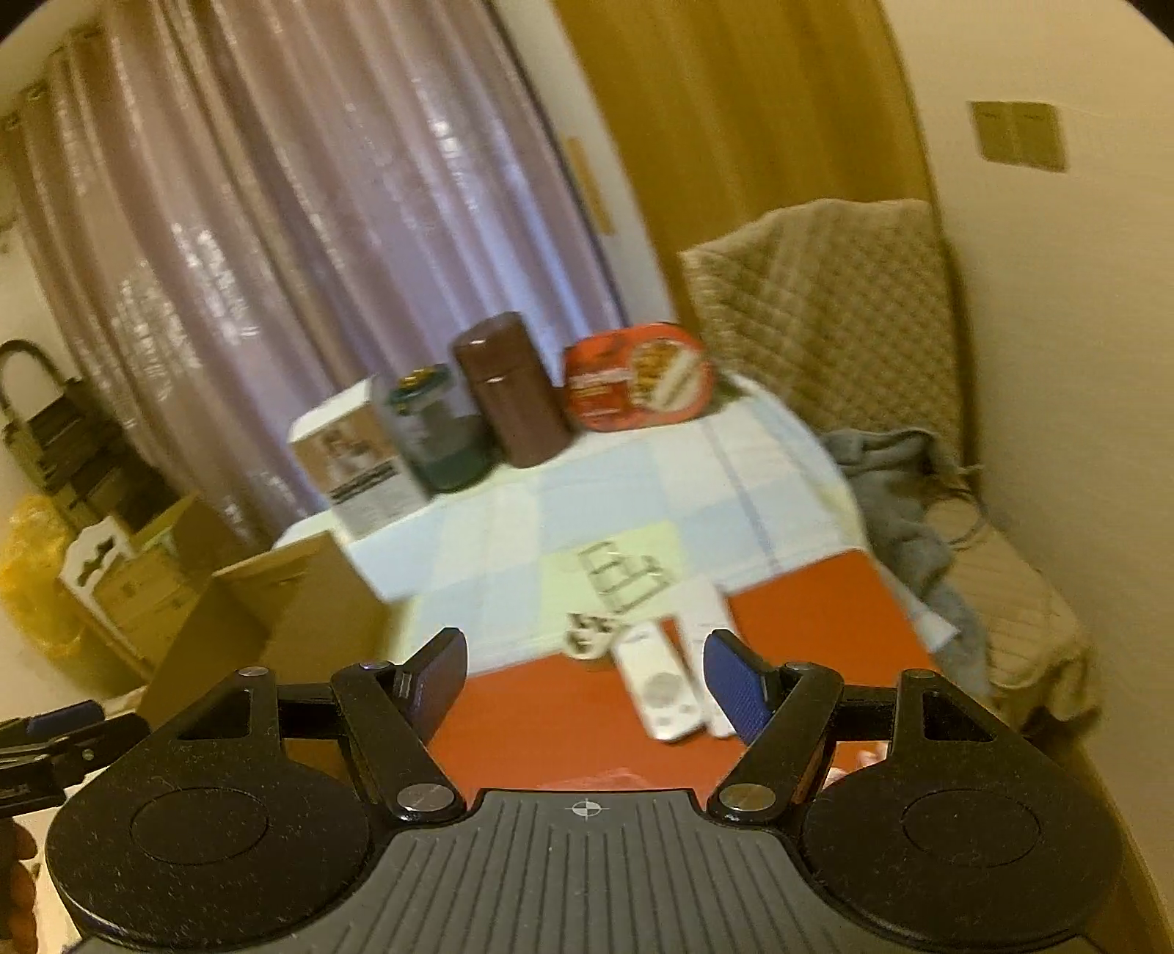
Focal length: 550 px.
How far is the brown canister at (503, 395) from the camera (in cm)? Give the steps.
Physical size: about 10.1 cm
Endpoints: (480, 407), (547, 375)
Size in the image = sqrt((547 - 480)^2 + (407 - 375)^2) = 74 px
Depth = focal length * physical size / size in the image = 550 * 10.1 / 74 = 75.1 cm
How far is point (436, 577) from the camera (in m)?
0.634
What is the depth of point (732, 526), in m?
0.520
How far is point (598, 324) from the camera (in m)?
1.604
